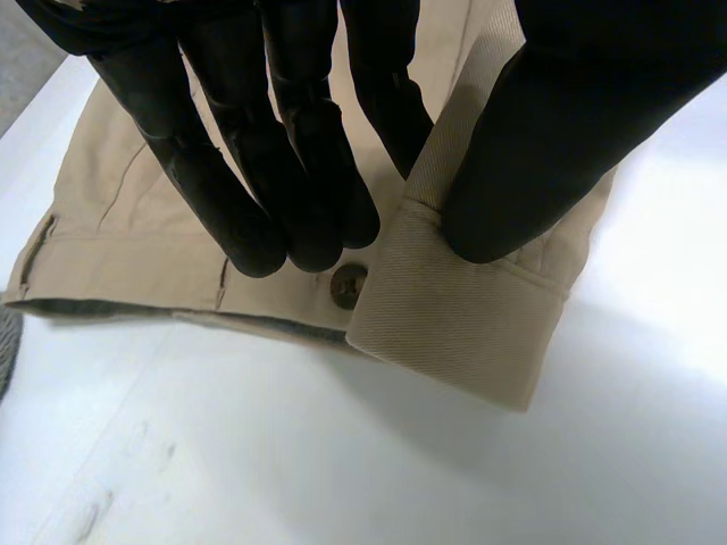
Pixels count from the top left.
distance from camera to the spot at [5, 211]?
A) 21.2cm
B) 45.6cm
B
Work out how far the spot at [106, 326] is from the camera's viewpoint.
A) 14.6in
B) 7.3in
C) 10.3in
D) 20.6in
C
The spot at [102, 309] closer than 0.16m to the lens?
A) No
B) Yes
A
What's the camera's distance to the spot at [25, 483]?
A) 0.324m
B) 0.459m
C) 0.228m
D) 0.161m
C
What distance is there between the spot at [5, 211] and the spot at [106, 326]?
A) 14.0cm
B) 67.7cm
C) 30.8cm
C
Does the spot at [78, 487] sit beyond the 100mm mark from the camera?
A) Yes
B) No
A
